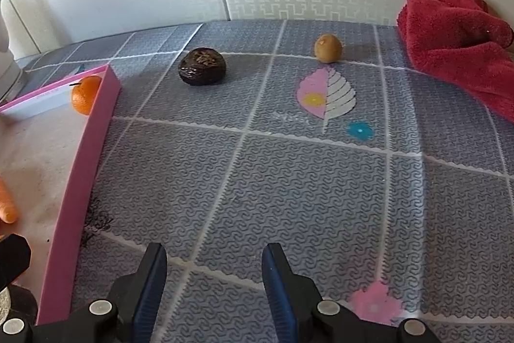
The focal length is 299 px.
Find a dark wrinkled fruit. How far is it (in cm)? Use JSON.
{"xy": [202, 66], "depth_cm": 24.6}
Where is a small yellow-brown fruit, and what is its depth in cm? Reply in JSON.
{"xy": [327, 48], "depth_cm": 23.0}
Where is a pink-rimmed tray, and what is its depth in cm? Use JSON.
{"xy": [84, 171], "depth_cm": 20.7}
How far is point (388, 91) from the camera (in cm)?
20.9
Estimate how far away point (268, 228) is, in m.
0.168
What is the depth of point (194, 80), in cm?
25.3
